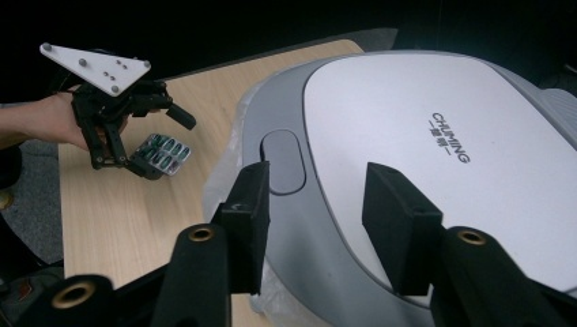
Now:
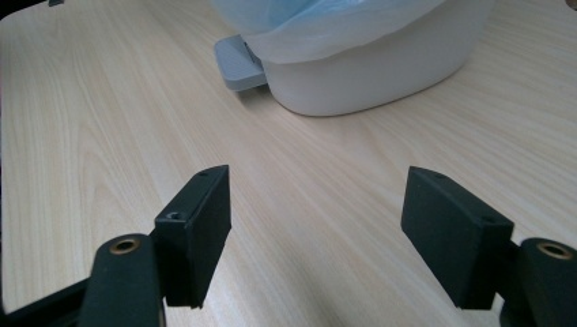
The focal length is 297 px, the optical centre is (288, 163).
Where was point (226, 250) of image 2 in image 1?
out of view
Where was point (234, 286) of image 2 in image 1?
out of view
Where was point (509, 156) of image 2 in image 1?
out of view
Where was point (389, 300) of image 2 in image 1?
out of view
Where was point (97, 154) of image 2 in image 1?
out of view
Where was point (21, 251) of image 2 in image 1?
out of view
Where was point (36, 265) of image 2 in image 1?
out of view
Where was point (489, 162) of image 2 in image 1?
out of view
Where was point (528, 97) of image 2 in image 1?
out of view
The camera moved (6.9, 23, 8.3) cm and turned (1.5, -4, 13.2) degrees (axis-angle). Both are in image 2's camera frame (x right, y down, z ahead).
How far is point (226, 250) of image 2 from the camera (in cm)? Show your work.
Same point in image 1: out of view, so can't triangulate
Depth by eye ≈ 17.7 cm
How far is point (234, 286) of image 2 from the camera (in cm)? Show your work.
Same point in image 1: out of view, so can't triangulate
Depth by eye ≈ 16.3 cm
